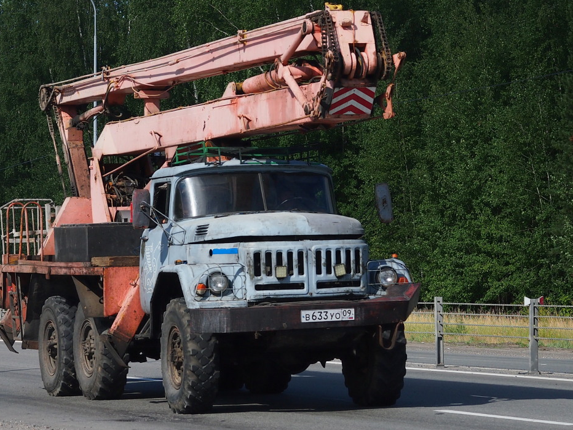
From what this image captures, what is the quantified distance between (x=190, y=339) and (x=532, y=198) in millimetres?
32111

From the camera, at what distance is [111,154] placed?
16329 millimetres

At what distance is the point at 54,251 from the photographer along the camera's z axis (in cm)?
1596

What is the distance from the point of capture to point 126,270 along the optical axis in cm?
1337

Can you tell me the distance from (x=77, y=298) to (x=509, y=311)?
1114 inches

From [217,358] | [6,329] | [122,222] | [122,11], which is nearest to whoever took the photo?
[217,358]

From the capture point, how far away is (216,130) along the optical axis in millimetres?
14040

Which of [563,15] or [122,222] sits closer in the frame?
[122,222]

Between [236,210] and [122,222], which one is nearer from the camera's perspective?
[236,210]

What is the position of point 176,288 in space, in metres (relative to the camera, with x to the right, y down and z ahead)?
(-1.25, 0.84, 12.09)

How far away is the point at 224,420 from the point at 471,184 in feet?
107

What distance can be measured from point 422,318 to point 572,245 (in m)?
8.92

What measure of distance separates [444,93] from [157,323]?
33.9 m

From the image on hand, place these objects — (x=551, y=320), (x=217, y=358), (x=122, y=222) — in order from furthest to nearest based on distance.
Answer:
(x=551, y=320) > (x=122, y=222) > (x=217, y=358)

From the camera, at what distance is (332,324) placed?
11050mm

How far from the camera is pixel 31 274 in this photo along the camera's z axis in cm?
1585

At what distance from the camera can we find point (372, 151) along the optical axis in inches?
1790

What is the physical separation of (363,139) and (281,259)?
3627cm

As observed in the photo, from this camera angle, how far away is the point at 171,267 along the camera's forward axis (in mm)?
11671

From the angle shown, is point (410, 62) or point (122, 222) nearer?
point (122, 222)

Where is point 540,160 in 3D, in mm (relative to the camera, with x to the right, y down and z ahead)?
(9764, -2107, 41253)

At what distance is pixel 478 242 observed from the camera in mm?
42306

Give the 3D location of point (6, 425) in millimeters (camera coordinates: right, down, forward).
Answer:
(-2953, 2218, 11134)
